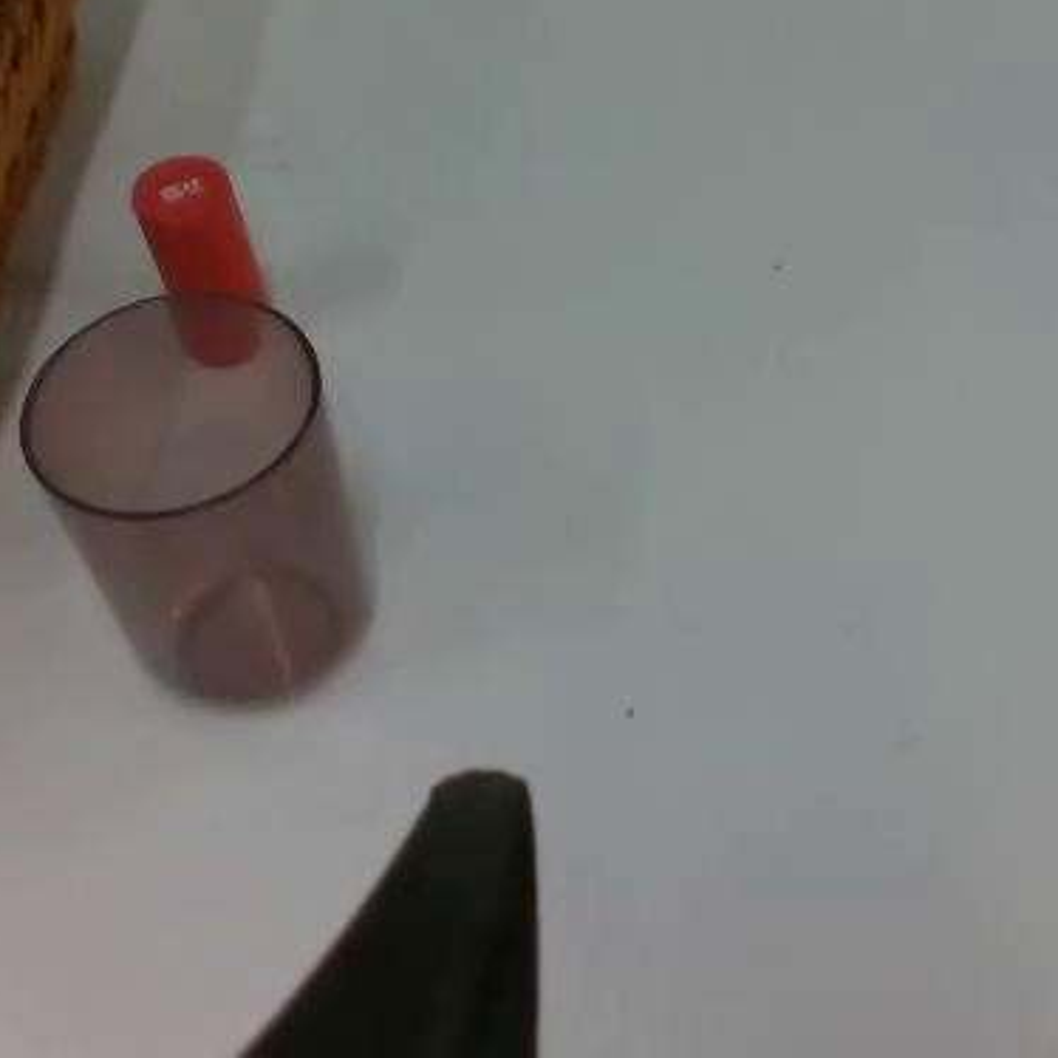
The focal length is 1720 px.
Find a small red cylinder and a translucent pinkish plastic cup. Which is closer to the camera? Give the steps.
Small red cylinder: at (188, 207), depth ≈ 50.0 cm
Translucent pinkish plastic cup: at (137, 448), depth ≈ 44.1 cm
Depths: 44.1 < 50.0
Closer: translucent pinkish plastic cup
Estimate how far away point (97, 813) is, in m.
0.442
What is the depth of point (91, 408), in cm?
42.1
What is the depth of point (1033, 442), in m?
0.503
